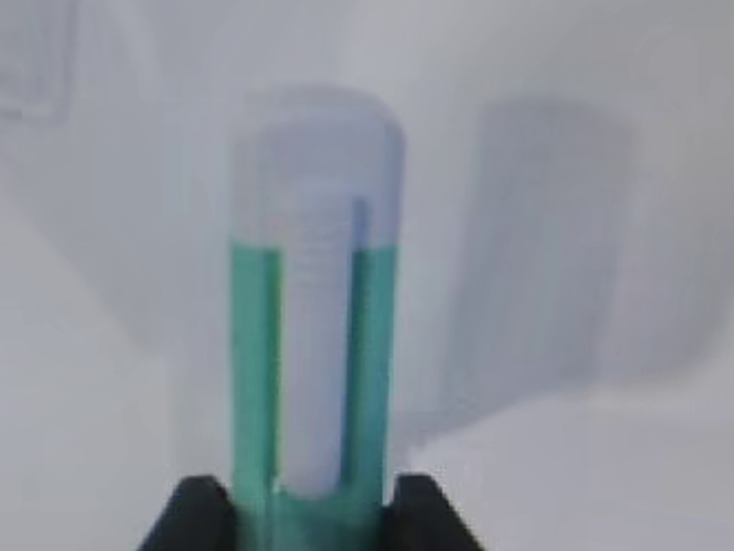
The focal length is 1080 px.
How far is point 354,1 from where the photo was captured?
124 mm

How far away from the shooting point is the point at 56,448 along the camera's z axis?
14.3 cm

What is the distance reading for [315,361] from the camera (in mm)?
111

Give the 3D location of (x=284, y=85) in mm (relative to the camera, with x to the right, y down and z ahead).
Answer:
(-10, -22, 127)

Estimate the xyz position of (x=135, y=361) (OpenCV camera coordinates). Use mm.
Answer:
(-30, 11, 139)

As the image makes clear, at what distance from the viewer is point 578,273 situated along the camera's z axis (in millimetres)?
138

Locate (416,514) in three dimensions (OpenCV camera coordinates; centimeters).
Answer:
(0.5, 2.3, 10.6)

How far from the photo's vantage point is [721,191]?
13.5 centimetres

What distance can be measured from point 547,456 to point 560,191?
0.037m

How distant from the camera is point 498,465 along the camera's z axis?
14.8cm

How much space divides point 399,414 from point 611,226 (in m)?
0.037

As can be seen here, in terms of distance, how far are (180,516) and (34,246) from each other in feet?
0.151

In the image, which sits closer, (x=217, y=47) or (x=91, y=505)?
(x=217, y=47)

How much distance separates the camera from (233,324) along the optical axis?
138 millimetres

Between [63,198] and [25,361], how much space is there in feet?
0.076

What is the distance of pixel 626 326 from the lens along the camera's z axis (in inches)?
5.56

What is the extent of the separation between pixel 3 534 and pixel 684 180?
0.332 feet

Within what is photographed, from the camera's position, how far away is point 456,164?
0.132m

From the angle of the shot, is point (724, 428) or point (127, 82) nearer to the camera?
point (127, 82)

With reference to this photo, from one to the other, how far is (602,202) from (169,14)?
2.23 inches
